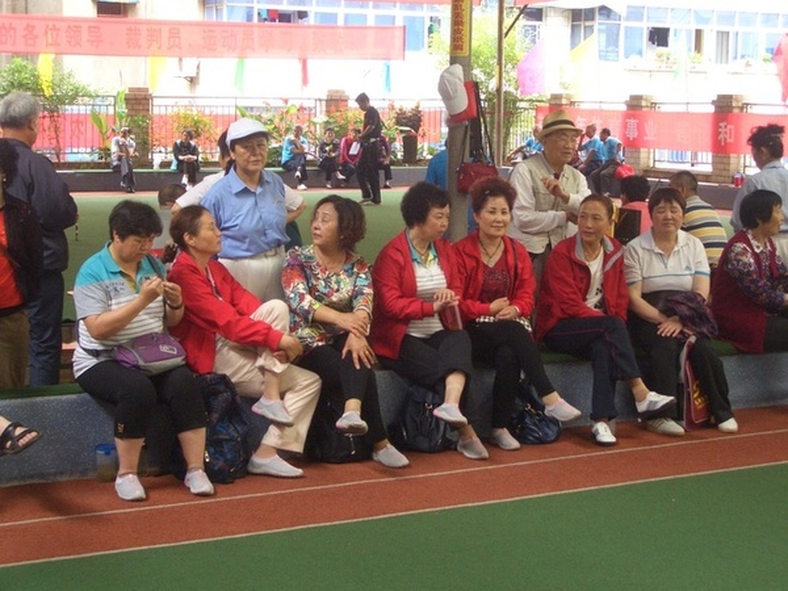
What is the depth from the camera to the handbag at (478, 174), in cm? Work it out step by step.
Edge pixels: (457, 190), (496, 167)
Physical span across the line of sight ≈ 23.3 cm
Apparent span = sqrt((496 - 457)^2 + (190 - 167)^2) = 45 px
Focal length ≈ 1410 px
Distance from the camera = focal length * physical span / apparent span = 1410 * 23.3 / 45 = 730.1 cm
